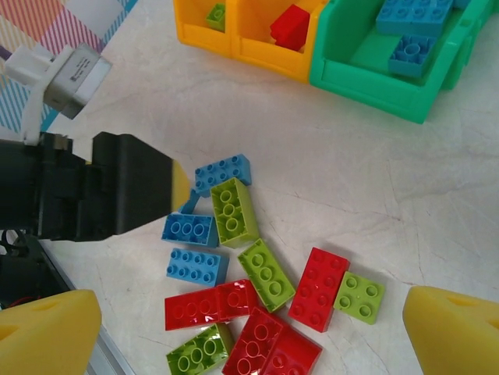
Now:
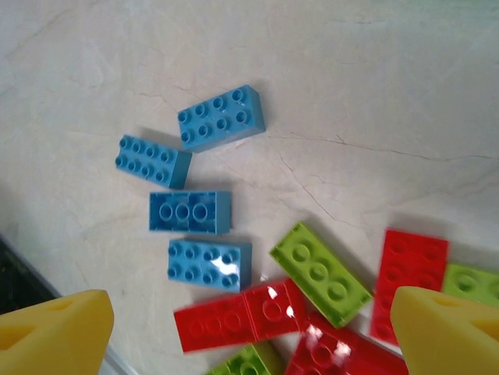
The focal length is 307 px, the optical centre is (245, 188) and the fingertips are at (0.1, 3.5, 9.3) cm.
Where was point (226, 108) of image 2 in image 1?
[227, 167]
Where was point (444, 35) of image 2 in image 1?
[361, 141]
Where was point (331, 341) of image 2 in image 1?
[269, 323]
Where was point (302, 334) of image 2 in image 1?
[249, 316]
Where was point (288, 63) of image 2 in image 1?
[271, 145]
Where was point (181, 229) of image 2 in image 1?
[183, 240]
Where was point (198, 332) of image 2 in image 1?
[179, 315]
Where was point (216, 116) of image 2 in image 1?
[219, 171]
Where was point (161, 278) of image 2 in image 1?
[160, 278]
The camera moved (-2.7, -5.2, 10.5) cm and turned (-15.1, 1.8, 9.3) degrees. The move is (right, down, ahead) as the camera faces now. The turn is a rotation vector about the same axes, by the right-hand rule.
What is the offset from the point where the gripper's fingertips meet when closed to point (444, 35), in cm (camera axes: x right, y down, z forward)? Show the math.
Match in image 1: (361, 141)
Lens distortion: small
Corrected for the turn = (361, 141) rotated by (15.1, -1.8, -9.3) degrees = (343, 34)
Disparity in x = 343 - 444 = -101 px
Pixels from centre = 343 - 245 = 98 px
Depth = (focal length * move right - pixels from centre * move ahead) / disparity = (307 * (-2.7) - 98 * 10.5) / (-101) = (-828.9 - 1029) / (-101) = -1857.9 / (-101) = 18.4 cm
Right of the camera = (x - centre x) * depth / focal length = (444 - 245) * 18.4 / 307 = 11.9 cm
Down from the camera = (y - centre y) * depth / focal length = (35 - 188) * 18.4 / 307 = -9.2 cm
From the fingertips = (right, down, depth) - fingertips = (11.9, -9.2, 18.4) - (0.1, 3.5, 9.3) = (11.8, -12.7, 9.1) cm
If I closed now, would that point be between the fingertips? no
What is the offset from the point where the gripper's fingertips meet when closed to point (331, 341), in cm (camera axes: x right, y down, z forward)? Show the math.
Match in image 1: (269, 323)
Lens distortion: small
Corrected for the turn = (269, 323) rotated by (15.1, -1.8, -9.3) degrees = (272, 230)
Disparity in y = 230 - 341 = -111 px
Pixels from centre = 230 - 188 = 42 px
Depth = (focal length * move down - pixels from centre * move ahead) / disparity = (307 * (-5.2) - 42 * 10.5) / (-111) = (-1596.4 - 441) / (-111) = -2037.4 / (-111) = 18.4 cm
Right of the camera = (x - centre x) * depth / focal length = (331 - 245) * 18.4 / 307 = 5.2 cm
Down from the camera = (y - centre y) * depth / focal length = (341 - 188) * 18.4 / 307 = 9.2 cm
From the fingertips = (right, down, depth) - fingertips = (5.2, 9.2, 18.4) - (0.1, 3.5, 9.3) = (5.1, 5.7, 9.1) cm
If I closed now, would that point be between the fingertips? no
